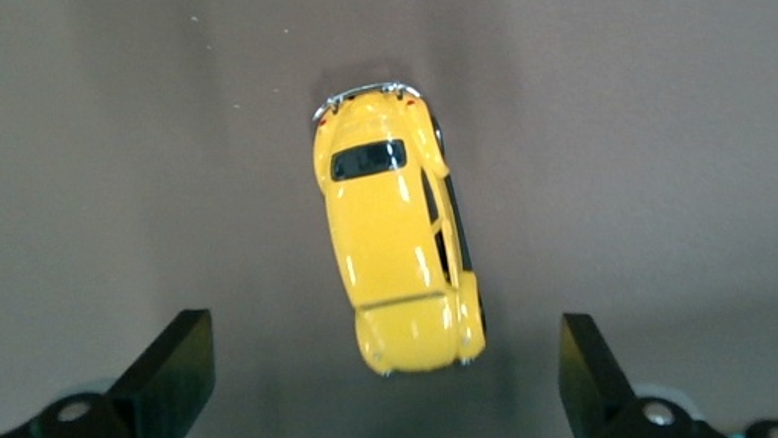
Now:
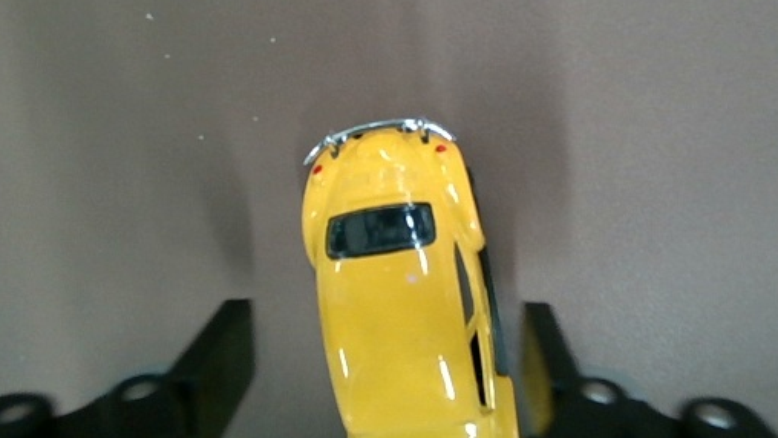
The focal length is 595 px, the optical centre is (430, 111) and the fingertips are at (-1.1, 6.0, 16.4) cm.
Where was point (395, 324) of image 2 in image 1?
[382, 224]
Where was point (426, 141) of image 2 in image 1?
[400, 98]
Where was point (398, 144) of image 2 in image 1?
[380, 101]
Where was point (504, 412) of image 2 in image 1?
[468, 297]
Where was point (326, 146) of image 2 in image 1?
[329, 106]
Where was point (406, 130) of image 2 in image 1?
[386, 91]
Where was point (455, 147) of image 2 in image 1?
[422, 101]
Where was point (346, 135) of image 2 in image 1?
[343, 97]
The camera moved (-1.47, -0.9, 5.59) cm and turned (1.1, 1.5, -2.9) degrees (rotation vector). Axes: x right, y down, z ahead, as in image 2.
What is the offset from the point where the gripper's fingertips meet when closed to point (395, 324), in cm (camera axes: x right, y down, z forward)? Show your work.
Match in image 1: (382, 224)
Lens distortion: small
Without the rotation = (382, 224) rotated by (-1.1, -1.5, 2.9) degrees = (360, 233)
Shift in y = 233 - 324 = -91 px
Pixels from centre = 233 - 111 = 122 px
Depth = (focal length * move down - pixels from centre * move ahead) / shift = (595 * (-0.9) - 122 * 5.59) / (-91) = (-535.5 - 681.98) / (-91) = -1217.48 / (-91) = 13.4 cm
Right of the camera = (x - centre x) * depth / focal length = (395 - 430) * 13.4 / 595 = -0.8 cm
Down from the camera = (y - centre y) * depth / focal length = (324 - 111) * 13.4 / 595 = 4.8 cm
From the fingertips = (right, down, depth) - fingertips = (-0.8, 4.8, 13.4) - (-1.1, 6.0, 16.4) = (0.3, -1.2, -3.0) cm
Is that point where the fingertips would close? maybe
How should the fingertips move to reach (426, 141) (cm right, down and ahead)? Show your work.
Match in image 1: (400, 98)
Lens distortion: small
Without the rotation = (400, 98) rotated by (-1.1, -1.5, 2.9) degrees = (385, 108)
Shift in x = 385 - 426 = -41 px
Pixels from centre = 385 - 430 = -45 px
Depth = (focal length * move right - pixels from centre * move ahead) / shift = (595 * (-1.47) - (-45) * 5.59) / (-41) = (-874.65 - (-251.55)) / (-41) = -623.1 / (-41) = 15.2 cm
Right of the camera = (x - centre x) * depth / focal length = (426 - 430) * 15.2 / 595 = -0.1 cm
Down from the camera = (y - centre y) * depth / focal length = (141 - 111) * 15.2 / 595 = 0.8 cm
From the fingertips = (right, down, depth) - fingertips = (-0.1, 0.8, 15.2) - (-1.1, 6.0, 16.4) = (1.0, -5.2, -1.2) cm
Is that point where the fingertips would close? no
